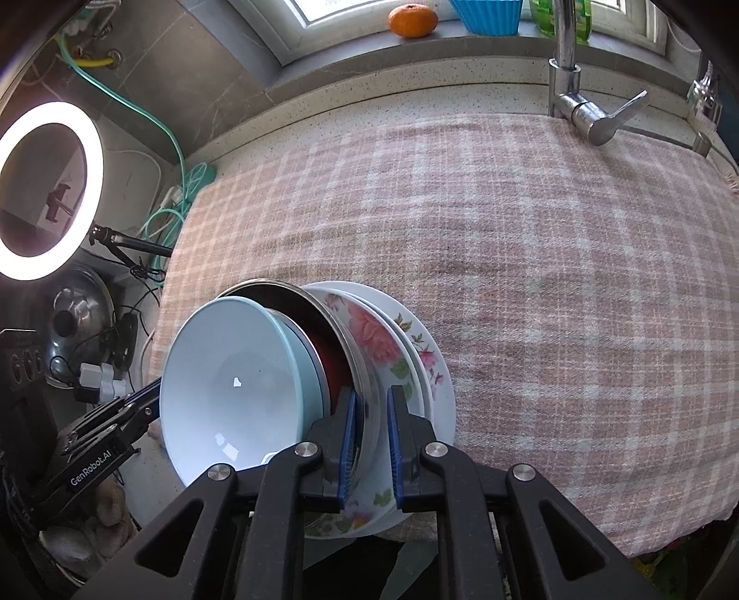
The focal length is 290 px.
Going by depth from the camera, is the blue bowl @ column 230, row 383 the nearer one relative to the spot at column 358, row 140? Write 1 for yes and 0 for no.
1
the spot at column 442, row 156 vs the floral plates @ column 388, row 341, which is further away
The spot at column 442, row 156
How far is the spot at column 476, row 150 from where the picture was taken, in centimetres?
23.6 cm
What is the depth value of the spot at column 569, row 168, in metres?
0.196 m
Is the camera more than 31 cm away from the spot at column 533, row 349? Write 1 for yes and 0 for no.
0
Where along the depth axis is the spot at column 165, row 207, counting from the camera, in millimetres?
428 mm
